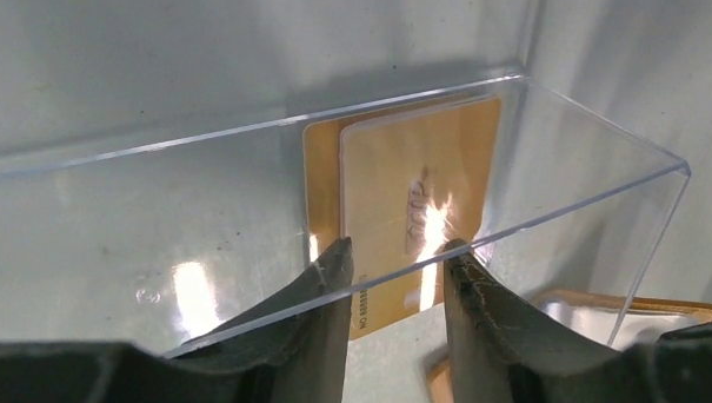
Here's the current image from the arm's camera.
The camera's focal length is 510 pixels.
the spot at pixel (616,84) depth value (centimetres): 18.8
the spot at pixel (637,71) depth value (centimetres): 18.8
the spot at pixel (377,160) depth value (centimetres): 14.9
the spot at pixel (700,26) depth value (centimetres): 19.0
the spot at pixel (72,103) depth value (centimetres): 11.0
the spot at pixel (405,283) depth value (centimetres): 18.8
